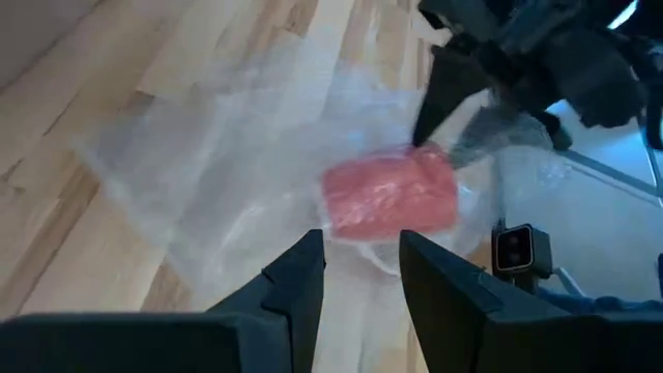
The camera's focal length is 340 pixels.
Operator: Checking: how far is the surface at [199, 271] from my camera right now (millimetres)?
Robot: 271
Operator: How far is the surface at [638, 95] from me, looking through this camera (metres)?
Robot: 0.204
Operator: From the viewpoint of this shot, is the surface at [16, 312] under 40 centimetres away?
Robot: Yes
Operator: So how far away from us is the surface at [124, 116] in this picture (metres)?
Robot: 0.302
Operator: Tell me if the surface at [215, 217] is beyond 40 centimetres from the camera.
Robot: No
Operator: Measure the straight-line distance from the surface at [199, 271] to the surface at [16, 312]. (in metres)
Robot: 0.117
